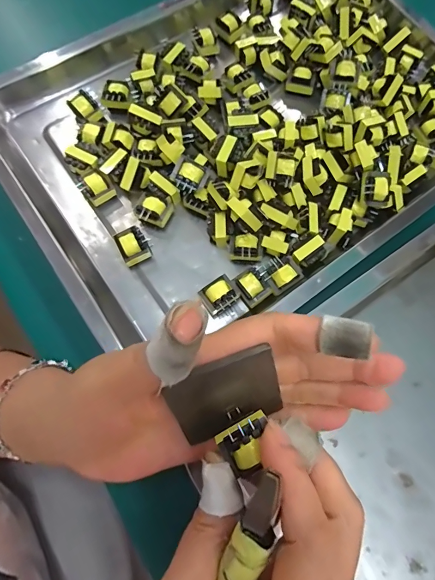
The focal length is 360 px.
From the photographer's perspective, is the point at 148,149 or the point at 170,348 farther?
the point at 148,149

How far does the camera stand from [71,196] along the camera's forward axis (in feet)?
0.96

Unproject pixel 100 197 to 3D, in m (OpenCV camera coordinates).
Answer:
(-0.086, -0.071, 0.280)

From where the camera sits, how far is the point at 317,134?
0.919 ft

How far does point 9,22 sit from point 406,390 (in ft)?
1.90

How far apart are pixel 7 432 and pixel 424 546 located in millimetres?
251

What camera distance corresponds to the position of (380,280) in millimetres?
250

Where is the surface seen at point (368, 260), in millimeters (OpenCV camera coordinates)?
(110, -22, 251)

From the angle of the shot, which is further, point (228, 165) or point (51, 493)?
point (51, 493)

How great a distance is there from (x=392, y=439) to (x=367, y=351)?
0.454 ft

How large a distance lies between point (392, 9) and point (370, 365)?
37.9 cm

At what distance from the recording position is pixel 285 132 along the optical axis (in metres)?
0.28

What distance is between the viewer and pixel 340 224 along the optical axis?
9.90 inches

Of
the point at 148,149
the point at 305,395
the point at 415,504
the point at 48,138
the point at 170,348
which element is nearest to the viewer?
the point at 170,348

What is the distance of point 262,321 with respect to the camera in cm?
15.6

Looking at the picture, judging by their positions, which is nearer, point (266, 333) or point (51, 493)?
point (266, 333)

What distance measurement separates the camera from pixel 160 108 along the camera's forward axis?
28.0 cm

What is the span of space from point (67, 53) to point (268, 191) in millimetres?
208

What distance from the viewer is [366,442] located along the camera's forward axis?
0.780ft

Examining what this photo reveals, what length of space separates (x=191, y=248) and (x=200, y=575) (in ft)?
0.64

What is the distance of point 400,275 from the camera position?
25.4cm

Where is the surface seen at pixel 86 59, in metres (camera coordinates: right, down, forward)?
(-0.111, -0.200, 0.315)

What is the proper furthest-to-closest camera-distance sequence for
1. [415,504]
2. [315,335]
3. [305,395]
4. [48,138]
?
[48,138] > [415,504] > [305,395] > [315,335]
